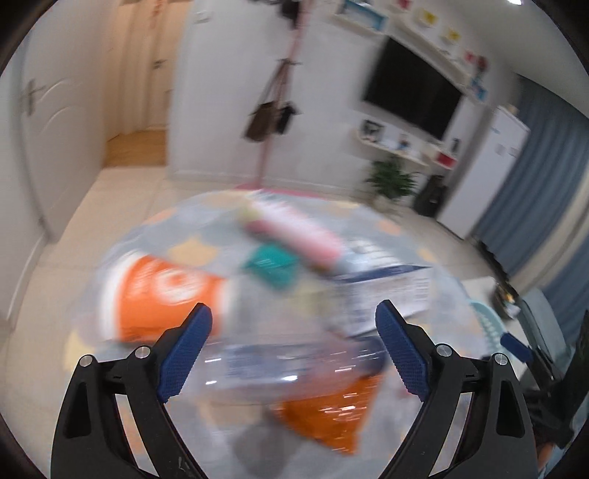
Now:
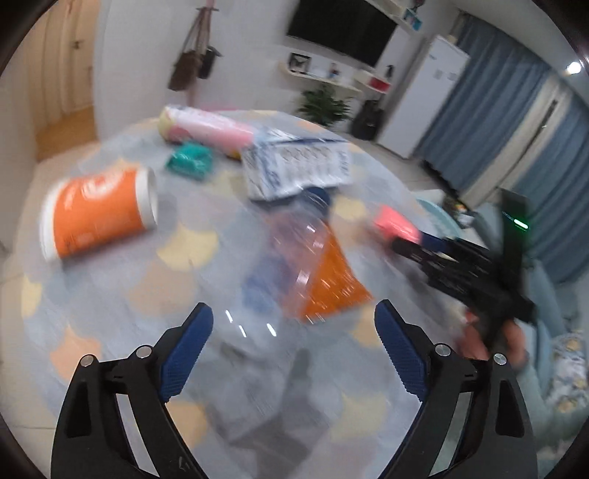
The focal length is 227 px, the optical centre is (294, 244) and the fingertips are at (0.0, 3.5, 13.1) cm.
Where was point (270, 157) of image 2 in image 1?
[358, 294]
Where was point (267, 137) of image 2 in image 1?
[353, 256]
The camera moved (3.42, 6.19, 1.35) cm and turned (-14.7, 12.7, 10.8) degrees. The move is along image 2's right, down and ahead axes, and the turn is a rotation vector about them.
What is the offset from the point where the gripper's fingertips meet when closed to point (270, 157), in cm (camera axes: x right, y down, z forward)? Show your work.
In image 1: (358, 294)
Lens distortion: too large to triangulate
Depth by eye ≈ 19.2 cm
Right of the camera ≈ -2.1 cm
Down from the camera ≈ -7.8 cm
Offset = (right, down, depth) − fingertips = (-2.1, -7.8, 19.2) − (0.0, 3.5, 13.1) = (-2.1, -11.3, 6.1) cm
Between the fingers? no
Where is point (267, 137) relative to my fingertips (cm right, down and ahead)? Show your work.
In image 1: (353, 256)
Lens distortion: too large to triangulate
Depth by eye ≈ 22.7 cm
Right of the camera ≈ -2.9 cm
Down from the camera ≈ -11.7 cm
Offset = (right, down, depth) − fingertips = (-2.9, -11.7, 22.7) − (0.0, 3.5, 13.1) = (-2.9, -15.2, 9.6) cm
Between the fingers? no
